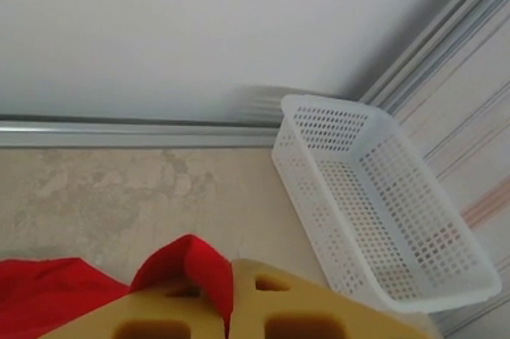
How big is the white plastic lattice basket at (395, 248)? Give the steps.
True span ≈ 35.4 cm
Edges: (294, 96), (434, 310)
Apparent span = √((434 - 294)² + (310 - 96)²) = 256 px
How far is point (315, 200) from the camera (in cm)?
71.2
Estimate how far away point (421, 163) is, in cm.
85.5
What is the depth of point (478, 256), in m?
0.75
